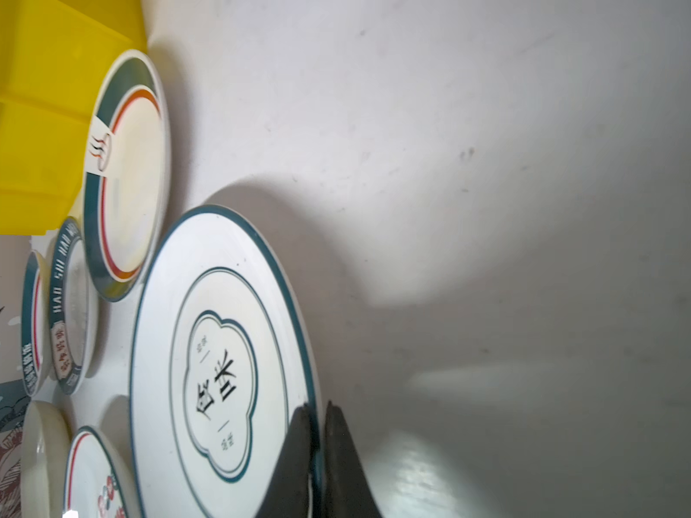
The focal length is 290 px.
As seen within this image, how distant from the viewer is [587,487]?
0.249ft

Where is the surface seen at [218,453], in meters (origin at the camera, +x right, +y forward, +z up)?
(-0.069, 0.151, -0.098)

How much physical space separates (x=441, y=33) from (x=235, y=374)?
15.6cm

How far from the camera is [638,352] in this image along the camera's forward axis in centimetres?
7.1

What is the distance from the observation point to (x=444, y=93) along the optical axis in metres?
0.092

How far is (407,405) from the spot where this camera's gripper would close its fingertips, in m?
0.031

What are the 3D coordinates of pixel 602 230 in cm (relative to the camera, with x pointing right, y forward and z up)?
(5.9, 7.4, 0.6)

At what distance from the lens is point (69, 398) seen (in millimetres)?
342

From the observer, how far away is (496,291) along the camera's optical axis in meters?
0.086

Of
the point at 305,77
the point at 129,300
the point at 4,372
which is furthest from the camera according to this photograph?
the point at 4,372

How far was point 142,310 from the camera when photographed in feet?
0.599

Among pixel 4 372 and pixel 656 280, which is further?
pixel 4 372

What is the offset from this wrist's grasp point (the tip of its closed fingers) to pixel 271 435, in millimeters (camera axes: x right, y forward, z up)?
(-24, 35, -26)

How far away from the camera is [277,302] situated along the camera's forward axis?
0.400 ft

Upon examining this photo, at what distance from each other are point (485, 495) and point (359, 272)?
71 mm

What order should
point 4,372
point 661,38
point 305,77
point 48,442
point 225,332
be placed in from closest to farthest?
point 661,38
point 305,77
point 225,332
point 48,442
point 4,372

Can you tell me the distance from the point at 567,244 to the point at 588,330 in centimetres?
2.0

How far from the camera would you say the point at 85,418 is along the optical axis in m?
0.305

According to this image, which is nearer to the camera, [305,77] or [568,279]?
[568,279]

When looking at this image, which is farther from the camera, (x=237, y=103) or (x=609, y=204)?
(x=237, y=103)

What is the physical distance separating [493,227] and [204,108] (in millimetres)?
173

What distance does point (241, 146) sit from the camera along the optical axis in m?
0.149

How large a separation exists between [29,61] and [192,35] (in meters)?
0.134

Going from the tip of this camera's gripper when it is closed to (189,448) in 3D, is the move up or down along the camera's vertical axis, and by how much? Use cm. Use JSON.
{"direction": "down", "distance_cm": 5.7}

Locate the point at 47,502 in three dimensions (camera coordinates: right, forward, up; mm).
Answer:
(-317, 282, -243)

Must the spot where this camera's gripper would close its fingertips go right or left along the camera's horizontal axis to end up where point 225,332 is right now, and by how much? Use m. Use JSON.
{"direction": "left", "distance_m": 0.054}

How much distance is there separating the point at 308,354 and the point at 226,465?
0.336 ft
